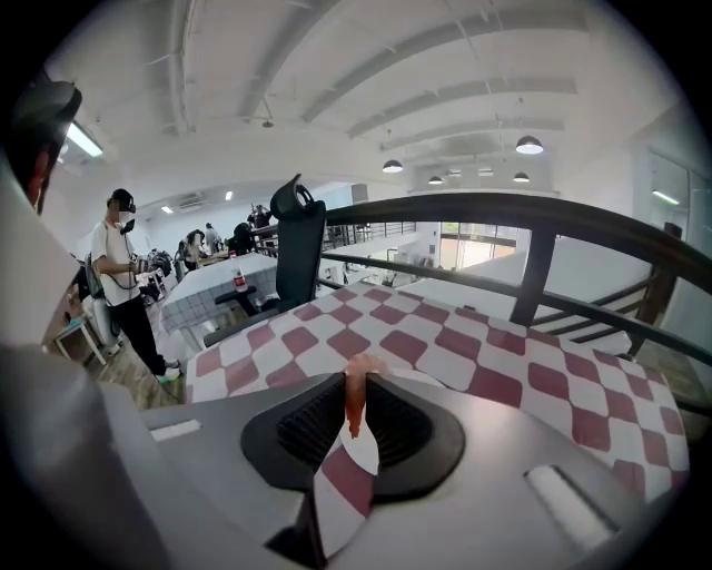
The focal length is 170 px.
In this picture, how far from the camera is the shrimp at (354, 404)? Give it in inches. 3.9
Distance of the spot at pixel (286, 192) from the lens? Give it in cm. 62.3
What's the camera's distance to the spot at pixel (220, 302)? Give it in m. 0.773
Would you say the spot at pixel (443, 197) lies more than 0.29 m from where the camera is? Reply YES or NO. YES.
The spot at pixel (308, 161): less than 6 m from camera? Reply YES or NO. YES.
